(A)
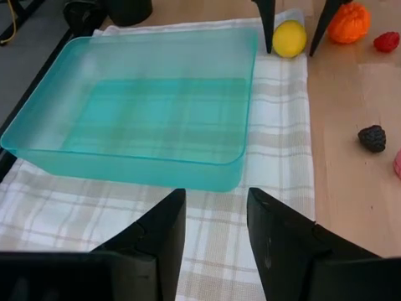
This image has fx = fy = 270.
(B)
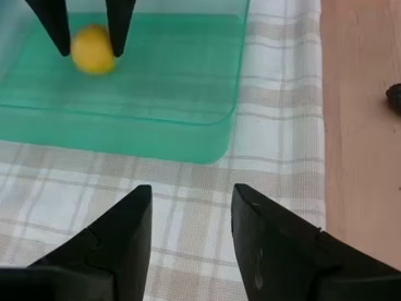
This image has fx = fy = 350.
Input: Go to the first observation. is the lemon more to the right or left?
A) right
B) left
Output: A
